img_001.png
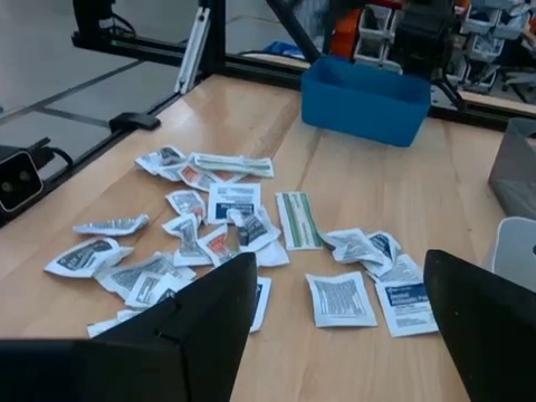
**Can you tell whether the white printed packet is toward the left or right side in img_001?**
Left.

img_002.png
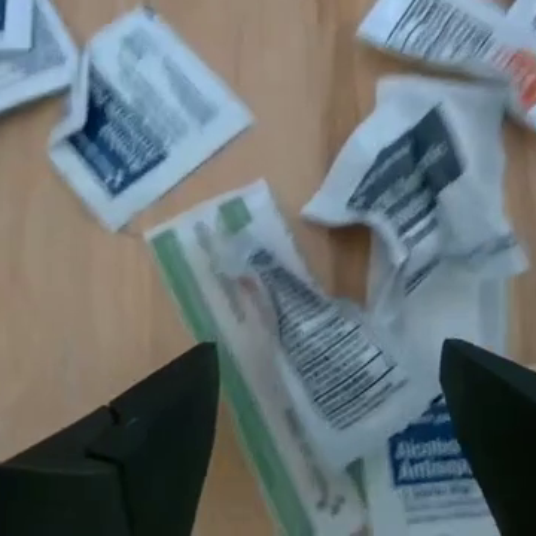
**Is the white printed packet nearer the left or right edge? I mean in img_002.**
Left.

